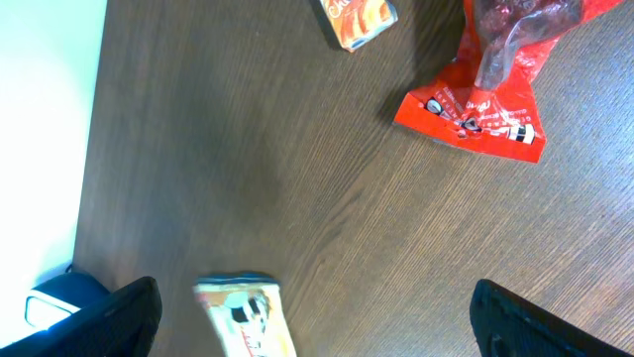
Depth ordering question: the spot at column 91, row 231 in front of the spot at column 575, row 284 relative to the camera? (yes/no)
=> No.
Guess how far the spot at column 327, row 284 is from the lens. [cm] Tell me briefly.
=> That's 38.6cm.
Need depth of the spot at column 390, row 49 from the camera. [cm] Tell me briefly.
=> It's 30.4cm away.
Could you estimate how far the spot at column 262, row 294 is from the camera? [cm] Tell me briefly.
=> It's 42.9cm away.
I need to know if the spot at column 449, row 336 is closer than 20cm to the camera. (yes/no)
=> No.
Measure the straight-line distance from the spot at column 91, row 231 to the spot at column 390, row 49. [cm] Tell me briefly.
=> I'd say 57.5cm.
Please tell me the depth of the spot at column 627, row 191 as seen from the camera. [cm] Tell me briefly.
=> About 25.6cm from the camera.
